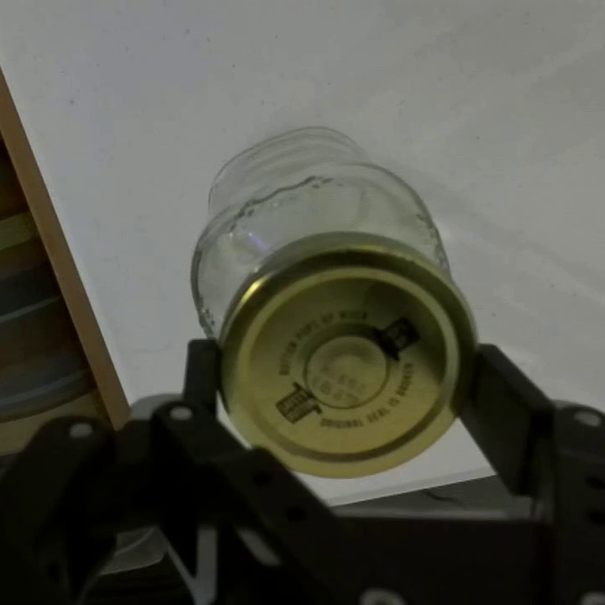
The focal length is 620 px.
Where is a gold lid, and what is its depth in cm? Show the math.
Position in the image: (348, 339)
Endpoints: (223, 329), (468, 381)
Apparent size = sqrt((468 - 223)**2 + (381 - 329)**2) = 250 px
Real size ~ 6.5 cm
Distance = focal length * real size / apparent size = 620 * 6.5 / 250 = 16.1 cm
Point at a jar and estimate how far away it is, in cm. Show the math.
Position in the image: (333, 309)
Endpoints: (218, 340), (447, 263)
Apparent size = sqrt((447 - 218)**2 + (340 - 263)**2) = 242 px
Real size ~ 6.0 cm
Distance = focal length * real size / apparent size = 620 * 6.0 / 242 = 15.4 cm
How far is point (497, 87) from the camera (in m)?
0.296
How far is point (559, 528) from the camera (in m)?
0.085
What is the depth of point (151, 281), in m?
0.338
